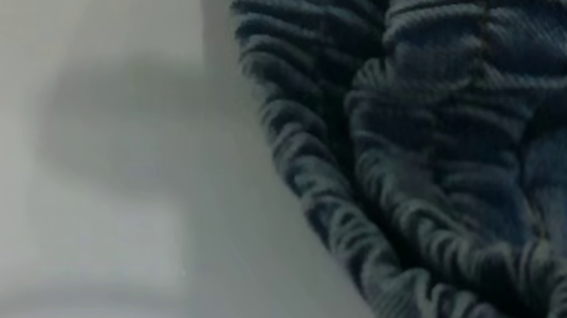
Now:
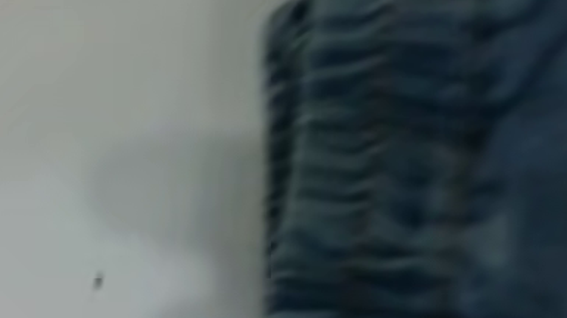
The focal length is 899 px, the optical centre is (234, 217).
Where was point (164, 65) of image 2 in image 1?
out of view
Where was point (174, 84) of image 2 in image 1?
out of view
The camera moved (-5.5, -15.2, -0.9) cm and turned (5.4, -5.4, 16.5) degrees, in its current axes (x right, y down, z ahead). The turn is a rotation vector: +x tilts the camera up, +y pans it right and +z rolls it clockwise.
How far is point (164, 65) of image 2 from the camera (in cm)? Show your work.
Same point in image 1: out of view, so can't triangulate
Estimated depth ≈ 36.1 cm
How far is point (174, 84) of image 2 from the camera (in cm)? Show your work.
Same point in image 1: out of view, so can't triangulate
Estimated depth ≈ 35.9 cm
